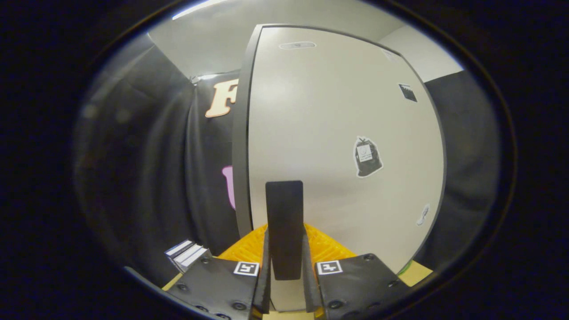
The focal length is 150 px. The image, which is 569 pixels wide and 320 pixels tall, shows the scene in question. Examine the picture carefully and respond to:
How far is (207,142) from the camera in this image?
695 millimetres

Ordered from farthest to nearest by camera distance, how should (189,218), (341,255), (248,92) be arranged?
(189,218)
(248,92)
(341,255)

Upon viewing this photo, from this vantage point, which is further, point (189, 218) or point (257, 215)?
point (189, 218)

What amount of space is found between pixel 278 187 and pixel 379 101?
0.561ft

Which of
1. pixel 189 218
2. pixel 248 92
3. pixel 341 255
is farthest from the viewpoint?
pixel 189 218

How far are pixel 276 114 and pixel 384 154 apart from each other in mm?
128

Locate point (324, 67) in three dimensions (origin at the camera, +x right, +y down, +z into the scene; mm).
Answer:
(44, -140, 136)

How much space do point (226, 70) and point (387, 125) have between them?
3.645 feet

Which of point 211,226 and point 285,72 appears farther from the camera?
point 211,226

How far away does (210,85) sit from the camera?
73.9cm

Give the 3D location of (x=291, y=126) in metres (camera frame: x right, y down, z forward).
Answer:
(0.003, -0.042, 0.132)

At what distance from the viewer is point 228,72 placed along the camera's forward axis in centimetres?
74.5

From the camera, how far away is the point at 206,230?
66.4 centimetres

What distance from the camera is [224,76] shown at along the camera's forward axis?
74.2 cm

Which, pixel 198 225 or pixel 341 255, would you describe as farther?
pixel 198 225

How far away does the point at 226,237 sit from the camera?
65.6 centimetres

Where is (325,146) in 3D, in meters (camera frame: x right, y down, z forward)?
(0.035, -0.021, 0.134)

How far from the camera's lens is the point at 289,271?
0.102 m

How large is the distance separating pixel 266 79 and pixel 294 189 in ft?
0.437

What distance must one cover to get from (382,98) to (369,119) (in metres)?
0.051

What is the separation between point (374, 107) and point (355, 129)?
0.163ft

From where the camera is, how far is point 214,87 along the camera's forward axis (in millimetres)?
721

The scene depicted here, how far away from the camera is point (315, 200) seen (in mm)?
134
